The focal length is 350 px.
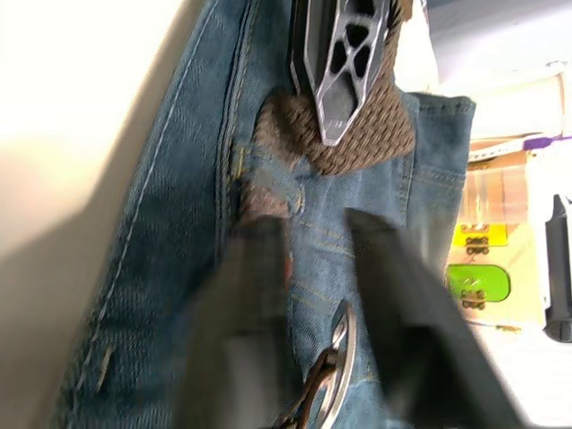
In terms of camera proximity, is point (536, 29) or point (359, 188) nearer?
point (359, 188)

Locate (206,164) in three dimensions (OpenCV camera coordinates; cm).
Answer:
(-2.6, -1.5, 11.3)

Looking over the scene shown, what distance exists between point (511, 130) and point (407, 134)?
0.39 metres

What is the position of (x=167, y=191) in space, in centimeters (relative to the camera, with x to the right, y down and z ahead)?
(-3.5, -0.6, 10.3)

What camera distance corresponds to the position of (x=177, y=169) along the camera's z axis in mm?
106

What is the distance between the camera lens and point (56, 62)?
0.298ft

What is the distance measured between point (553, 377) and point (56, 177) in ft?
2.18

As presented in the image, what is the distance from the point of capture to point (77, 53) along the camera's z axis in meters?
0.10

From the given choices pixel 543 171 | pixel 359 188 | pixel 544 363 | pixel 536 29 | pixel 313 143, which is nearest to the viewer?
pixel 313 143

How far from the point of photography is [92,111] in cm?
9.9

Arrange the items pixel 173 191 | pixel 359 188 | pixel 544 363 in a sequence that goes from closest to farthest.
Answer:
pixel 173 191, pixel 359 188, pixel 544 363

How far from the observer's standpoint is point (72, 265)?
0.301 ft

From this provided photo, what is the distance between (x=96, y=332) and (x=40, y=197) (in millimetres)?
36

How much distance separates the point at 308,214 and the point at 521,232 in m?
0.43

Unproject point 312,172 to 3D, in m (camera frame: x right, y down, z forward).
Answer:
(0.011, -0.018, 0.159)

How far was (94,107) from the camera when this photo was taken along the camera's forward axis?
99mm

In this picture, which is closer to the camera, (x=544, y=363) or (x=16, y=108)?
(x=16, y=108)

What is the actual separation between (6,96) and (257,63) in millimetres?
79

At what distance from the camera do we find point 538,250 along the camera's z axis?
454mm

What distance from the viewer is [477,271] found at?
0.48 metres

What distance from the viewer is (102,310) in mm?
85

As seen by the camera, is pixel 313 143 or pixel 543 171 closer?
pixel 313 143

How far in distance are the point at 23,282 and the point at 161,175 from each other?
4.3 cm
